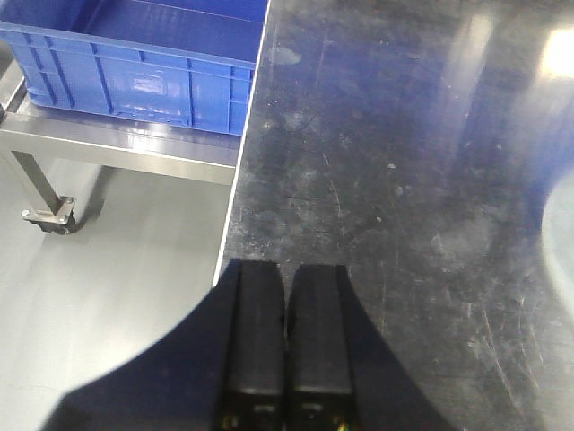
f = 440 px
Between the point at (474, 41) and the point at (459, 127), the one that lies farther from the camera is the point at (474, 41).
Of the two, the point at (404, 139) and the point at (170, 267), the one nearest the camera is the point at (404, 139).
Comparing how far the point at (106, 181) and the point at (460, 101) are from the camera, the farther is the point at (106, 181).
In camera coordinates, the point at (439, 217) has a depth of 26 cm.
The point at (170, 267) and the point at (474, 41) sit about 88 cm from each other.
